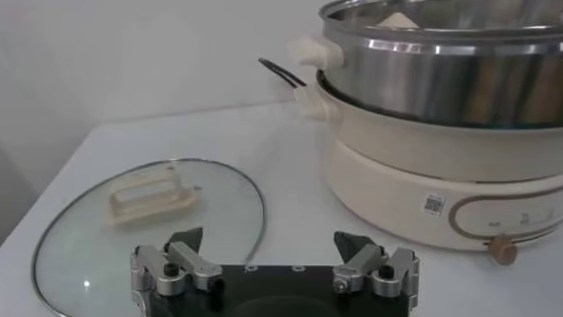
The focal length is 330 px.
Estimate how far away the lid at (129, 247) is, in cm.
37.4
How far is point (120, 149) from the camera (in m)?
0.586
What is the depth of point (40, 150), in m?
0.709
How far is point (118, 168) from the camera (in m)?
0.527
